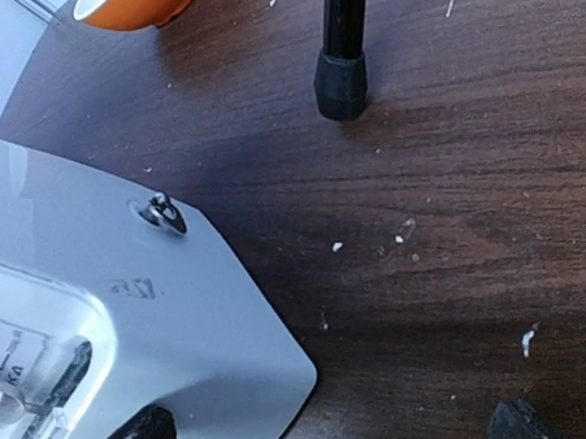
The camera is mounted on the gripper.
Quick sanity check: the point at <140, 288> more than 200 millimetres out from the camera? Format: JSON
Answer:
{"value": false}
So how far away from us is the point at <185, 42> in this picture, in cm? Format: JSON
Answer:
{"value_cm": 26.3}
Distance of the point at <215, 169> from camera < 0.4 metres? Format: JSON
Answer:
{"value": true}
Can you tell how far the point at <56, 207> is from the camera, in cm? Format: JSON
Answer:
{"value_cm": 11.8}
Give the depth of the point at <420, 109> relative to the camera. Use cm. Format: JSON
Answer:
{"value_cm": 14.2}
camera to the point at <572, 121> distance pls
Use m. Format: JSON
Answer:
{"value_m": 0.108}
